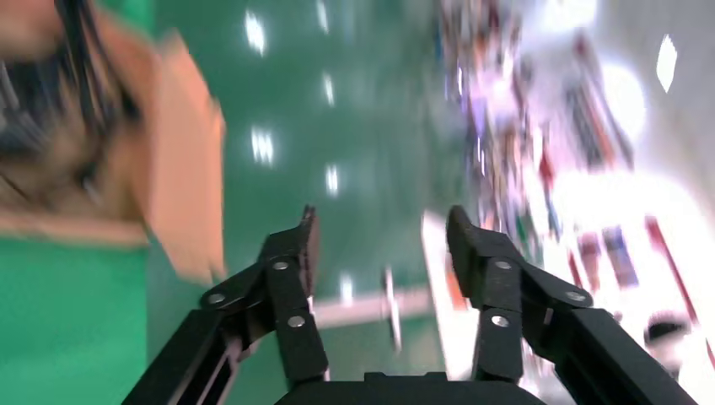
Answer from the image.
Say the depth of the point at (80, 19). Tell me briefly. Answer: It's 15 inches away.
